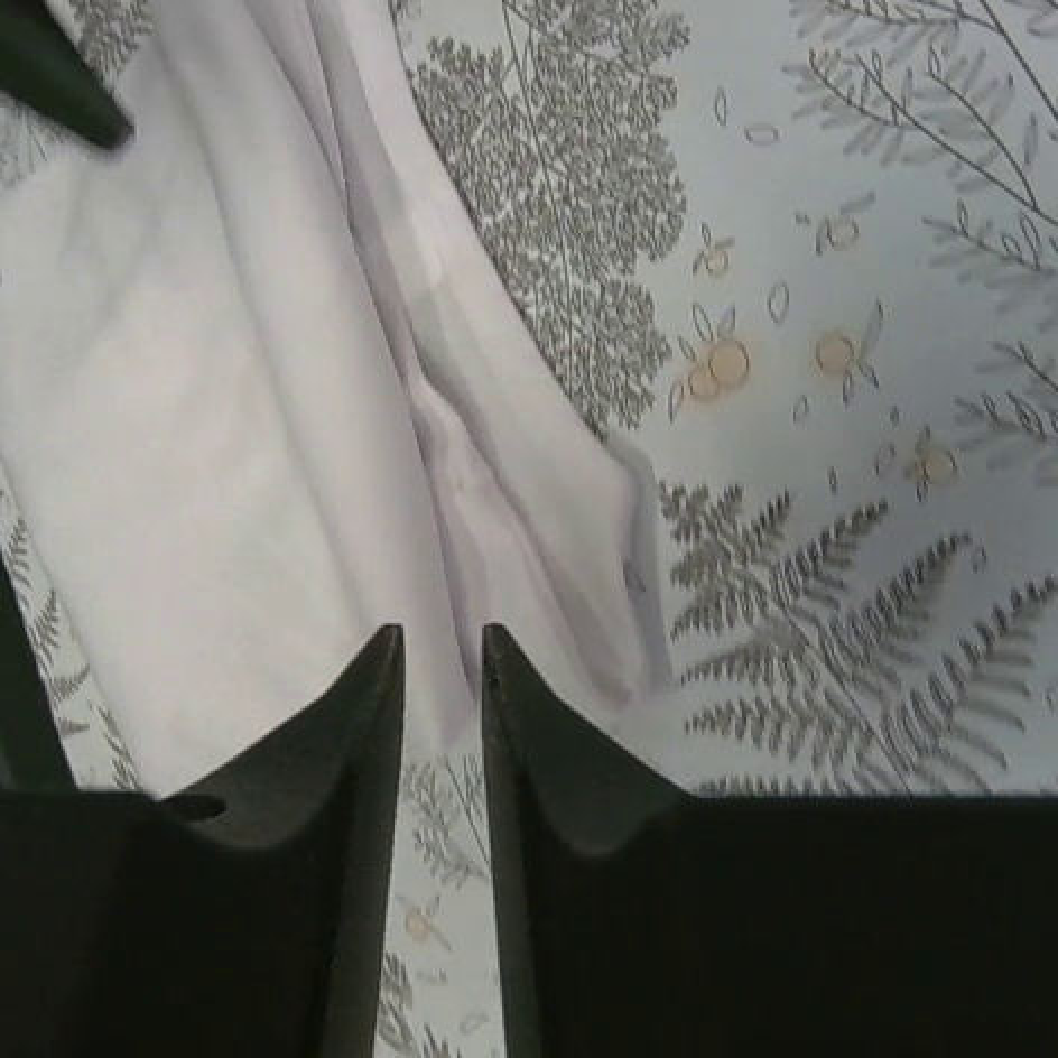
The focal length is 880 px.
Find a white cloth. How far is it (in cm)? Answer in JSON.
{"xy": [247, 480], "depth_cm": 28.3}
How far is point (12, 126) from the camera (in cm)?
34.7
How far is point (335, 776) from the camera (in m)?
0.084
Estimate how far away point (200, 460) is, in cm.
29.5
